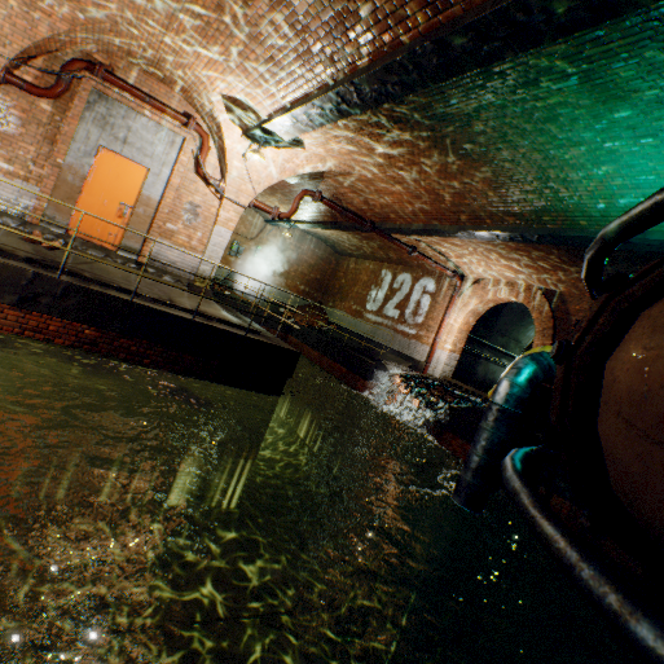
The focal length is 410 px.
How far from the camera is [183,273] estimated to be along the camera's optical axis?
10912 millimetres

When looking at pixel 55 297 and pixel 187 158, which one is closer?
pixel 55 297

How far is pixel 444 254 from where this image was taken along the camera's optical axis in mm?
15120

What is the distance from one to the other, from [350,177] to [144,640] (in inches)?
423

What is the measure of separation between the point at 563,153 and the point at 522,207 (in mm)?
2030

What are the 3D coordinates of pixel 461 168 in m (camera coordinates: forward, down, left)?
(7.85, -3.18, -2.53)

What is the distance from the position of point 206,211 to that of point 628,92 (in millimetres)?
9184

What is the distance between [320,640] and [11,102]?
12769 millimetres

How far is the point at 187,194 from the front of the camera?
34.4 feet

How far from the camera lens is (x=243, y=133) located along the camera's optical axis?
9.58m

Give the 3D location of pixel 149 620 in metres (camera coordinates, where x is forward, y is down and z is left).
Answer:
(7.74, 5.16, 3.25)

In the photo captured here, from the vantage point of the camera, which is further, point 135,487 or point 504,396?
point 135,487

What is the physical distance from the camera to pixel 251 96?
25.9 ft

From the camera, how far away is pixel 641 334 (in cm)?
121

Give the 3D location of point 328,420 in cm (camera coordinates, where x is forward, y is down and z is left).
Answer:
(1676, 351, 12)

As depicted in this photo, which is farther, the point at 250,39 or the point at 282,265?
the point at 282,265

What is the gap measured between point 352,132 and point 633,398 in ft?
25.4

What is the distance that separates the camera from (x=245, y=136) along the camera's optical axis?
954 centimetres

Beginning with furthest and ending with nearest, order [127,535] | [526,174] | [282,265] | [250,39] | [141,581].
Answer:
1. [282,265]
2. [127,535]
3. [141,581]
4. [526,174]
5. [250,39]

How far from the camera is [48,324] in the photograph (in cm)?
786

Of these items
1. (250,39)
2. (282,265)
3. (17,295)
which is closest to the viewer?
(250,39)

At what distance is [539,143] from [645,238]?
2516 millimetres

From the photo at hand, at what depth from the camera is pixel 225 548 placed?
9895 mm
